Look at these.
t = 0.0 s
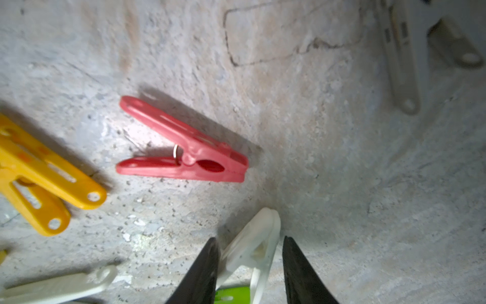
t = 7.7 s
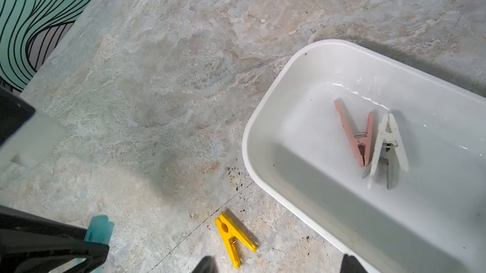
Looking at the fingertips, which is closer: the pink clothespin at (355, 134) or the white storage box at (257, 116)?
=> The white storage box
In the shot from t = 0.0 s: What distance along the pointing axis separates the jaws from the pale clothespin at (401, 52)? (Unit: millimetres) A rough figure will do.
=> ~16 millimeters
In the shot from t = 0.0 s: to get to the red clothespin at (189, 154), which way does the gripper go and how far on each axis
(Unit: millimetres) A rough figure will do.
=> Left by 24 millimeters / up by 55 millimeters / back by 1 millimeter
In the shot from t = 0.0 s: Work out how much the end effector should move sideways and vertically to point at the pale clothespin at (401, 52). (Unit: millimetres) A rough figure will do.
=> Right by 62 millimeters / up by 90 millimeters
